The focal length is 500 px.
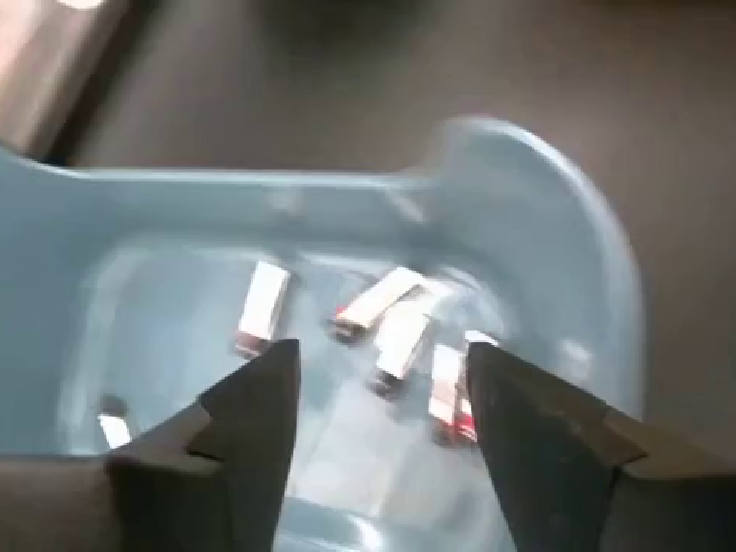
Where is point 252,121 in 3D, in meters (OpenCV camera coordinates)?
(-0.072, -0.095, 0.303)

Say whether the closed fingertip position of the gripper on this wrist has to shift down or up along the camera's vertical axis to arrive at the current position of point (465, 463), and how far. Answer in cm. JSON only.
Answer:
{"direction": "down", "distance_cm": 7.0}

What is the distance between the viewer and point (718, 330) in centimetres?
22.6

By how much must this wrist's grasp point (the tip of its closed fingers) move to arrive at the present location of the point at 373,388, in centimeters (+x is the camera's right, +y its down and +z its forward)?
(-0.2, 3.8, 14.8)

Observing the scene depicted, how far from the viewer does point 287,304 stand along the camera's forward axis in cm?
27.6

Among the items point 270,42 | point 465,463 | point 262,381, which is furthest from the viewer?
point 270,42

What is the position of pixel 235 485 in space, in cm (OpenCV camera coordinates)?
(-1.6, 2.6, 6.0)

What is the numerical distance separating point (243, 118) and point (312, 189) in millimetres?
128

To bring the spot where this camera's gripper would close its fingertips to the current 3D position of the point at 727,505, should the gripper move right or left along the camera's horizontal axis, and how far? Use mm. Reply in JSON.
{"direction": "right", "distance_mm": 28}

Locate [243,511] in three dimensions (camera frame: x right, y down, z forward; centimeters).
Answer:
(-1.6, 3.1, 6.3)

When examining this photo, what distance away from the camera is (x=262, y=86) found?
11.98 inches

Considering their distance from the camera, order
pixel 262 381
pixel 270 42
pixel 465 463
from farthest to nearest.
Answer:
pixel 270 42, pixel 465 463, pixel 262 381

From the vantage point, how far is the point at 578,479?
0.219ft

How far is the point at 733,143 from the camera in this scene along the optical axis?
0.233m

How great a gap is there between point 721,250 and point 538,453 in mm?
204

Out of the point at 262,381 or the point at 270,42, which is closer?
the point at 262,381

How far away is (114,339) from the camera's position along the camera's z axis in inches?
11.72

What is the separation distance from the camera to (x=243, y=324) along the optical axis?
28.0 centimetres

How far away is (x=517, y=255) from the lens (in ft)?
0.690

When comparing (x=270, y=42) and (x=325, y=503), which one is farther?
(x=270, y=42)

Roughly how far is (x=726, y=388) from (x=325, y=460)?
188mm

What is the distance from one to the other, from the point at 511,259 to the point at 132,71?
285 millimetres

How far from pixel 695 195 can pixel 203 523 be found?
0.840ft

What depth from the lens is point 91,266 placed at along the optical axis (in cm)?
28.6

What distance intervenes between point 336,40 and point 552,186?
0.659ft

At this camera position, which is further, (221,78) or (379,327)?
(221,78)

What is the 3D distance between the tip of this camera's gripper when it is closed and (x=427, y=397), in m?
0.148
